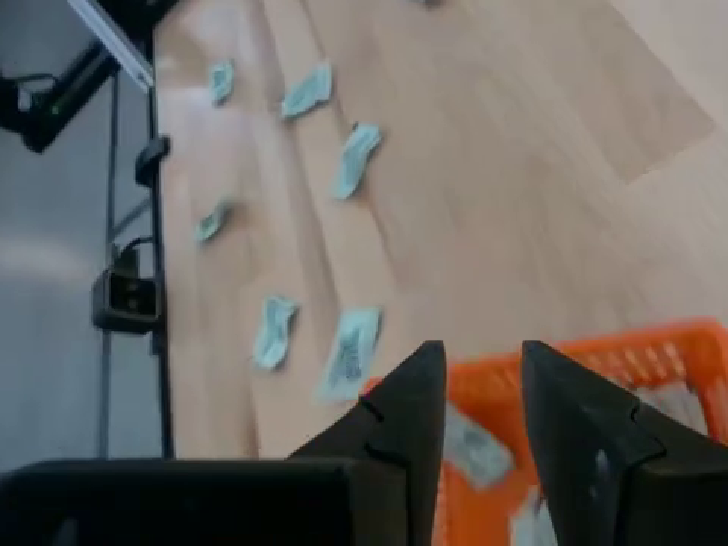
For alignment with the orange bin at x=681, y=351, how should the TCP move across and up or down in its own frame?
The alignment correction needed for the orange bin at x=681, y=351 in the gripper's frame is 7.9 centimeters to the right and 3.2 centimeters down.
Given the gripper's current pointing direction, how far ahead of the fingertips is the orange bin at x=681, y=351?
I'd say 6.2 centimeters.
